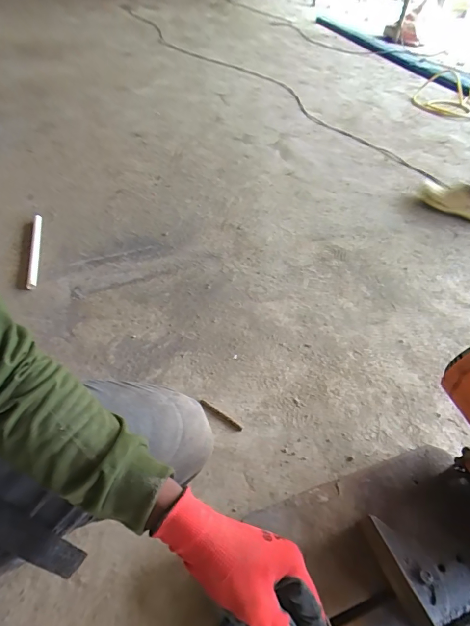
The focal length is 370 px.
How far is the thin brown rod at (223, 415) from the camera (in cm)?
76.2
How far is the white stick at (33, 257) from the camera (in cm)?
108.9
